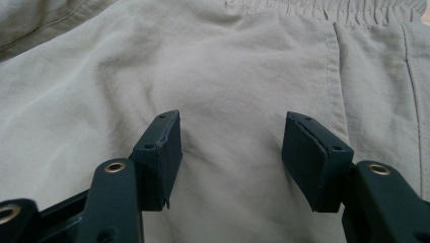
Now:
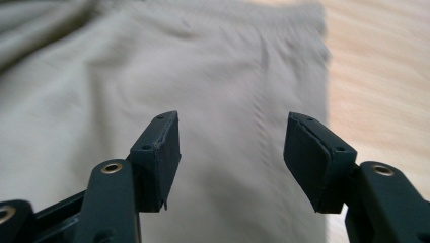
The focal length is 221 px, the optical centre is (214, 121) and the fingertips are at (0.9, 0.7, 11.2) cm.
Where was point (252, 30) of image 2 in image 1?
[320, 15]
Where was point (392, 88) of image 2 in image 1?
out of view
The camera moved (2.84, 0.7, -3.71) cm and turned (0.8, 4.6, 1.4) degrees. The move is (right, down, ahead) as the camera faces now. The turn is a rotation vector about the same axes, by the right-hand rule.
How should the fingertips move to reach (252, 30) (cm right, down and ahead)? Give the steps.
In image 1: (320, 15)
Lens distortion: small
Without the rotation = (320, 15) rotated by (-0.8, -4.6, -1.4) degrees = (296, 20)
Shift in x = 296 - 252 = 44 px
Pixels from centre = 296 - 214 = 82 px
Depth = (focal length · move right - pixels from centre · move ahead) / shift = (221 · 2.84 - 82 · (-3.71)) / 44 = (627.64 - (-304.22)) / 44 = 931.86 / 44 = 21.2 cm
Right of the camera = (x - centre x) · depth / focal length = (252 - 214) · 21.2 / 221 = 3.6 cm
Down from the camera = (y - centre y) · depth / focal length = (30 - 121) · 21.2 / 221 = -8.7 cm
From the fingertips = (right, down, depth) - fingertips = (3.6, -8.7, 21.2) - (0.9, 0.7, 11.2) = (2.7, -9.4, 10.0) cm
Would the fingertips close on that exact spot? no
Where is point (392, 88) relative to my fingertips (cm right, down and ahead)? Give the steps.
In image 1: out of view, so can't triangulate
Depth by eye ≈ 18.8 cm
Right of the camera ≈ 15.3 cm
Down from the camera ≈ -2.8 cm
From the fingertips = (right, down, depth) - fingertips = (15.3, -2.8, 18.8) - (0.9, 0.7, 11.2) = (14.4, -3.5, 7.6) cm
Would the fingertips close on that exact spot? no
